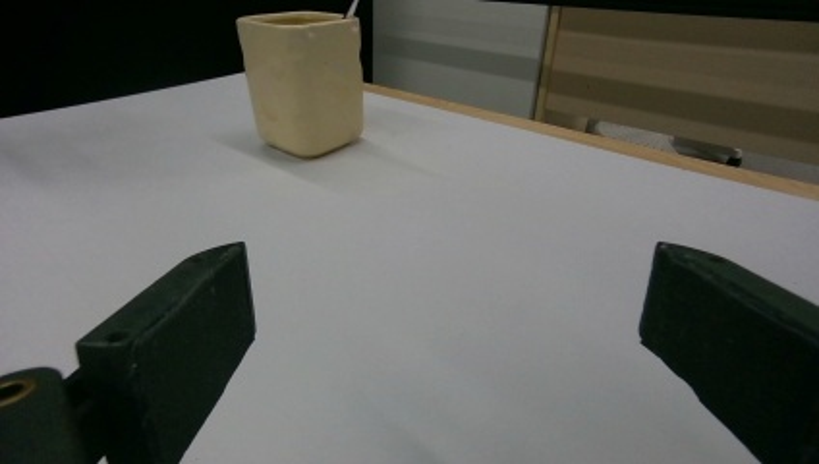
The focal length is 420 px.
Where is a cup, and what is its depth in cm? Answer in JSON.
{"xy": [300, 43], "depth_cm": 31.6}
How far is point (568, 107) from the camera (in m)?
1.465
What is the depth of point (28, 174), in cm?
34.3
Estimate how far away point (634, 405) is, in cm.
16.7
